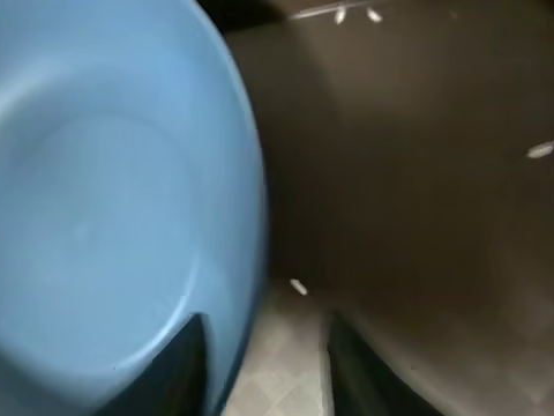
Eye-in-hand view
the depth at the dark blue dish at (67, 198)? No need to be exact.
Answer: 0.17 m
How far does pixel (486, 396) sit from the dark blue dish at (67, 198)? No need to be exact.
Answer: 0.18 m
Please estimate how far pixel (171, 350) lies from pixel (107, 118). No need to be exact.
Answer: 0.12 m
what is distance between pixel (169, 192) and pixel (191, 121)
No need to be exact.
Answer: 0.03 m
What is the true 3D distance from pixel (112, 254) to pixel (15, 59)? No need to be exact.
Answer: 0.10 m
